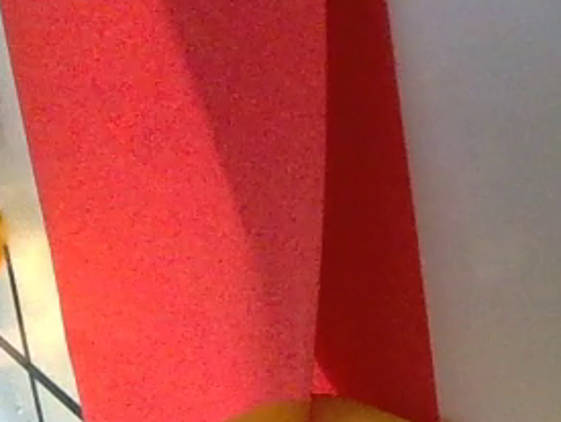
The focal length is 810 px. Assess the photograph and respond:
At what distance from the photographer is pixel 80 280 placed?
0.15 m

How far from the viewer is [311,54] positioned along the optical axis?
0.274 ft

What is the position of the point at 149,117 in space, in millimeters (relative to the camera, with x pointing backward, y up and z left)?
(-116, 14, 19)

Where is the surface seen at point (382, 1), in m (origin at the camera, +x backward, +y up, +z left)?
(-0.074, 0.020, -0.009)

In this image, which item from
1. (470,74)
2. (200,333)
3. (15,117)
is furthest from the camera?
(15,117)

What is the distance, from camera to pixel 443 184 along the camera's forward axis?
7.5 cm

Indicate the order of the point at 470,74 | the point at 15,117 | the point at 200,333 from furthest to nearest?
the point at 15,117 > the point at 200,333 > the point at 470,74

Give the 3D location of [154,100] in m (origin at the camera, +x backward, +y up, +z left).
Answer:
(-0.113, 0.016, 0.018)

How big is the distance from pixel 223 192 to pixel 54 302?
0.279 feet

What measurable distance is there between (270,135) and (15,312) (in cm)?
13.0

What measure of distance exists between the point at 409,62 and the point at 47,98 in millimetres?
89

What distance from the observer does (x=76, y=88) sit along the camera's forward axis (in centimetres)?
13.3

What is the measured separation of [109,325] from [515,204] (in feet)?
0.32

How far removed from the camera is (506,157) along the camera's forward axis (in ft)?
0.22

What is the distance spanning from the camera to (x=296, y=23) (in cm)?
8.4

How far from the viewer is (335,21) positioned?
0.08m

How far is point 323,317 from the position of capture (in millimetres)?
95

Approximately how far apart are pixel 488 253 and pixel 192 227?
0.05 m

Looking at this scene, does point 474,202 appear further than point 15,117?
No

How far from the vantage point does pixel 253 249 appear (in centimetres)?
10.3

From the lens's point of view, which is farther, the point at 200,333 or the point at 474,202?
the point at 200,333
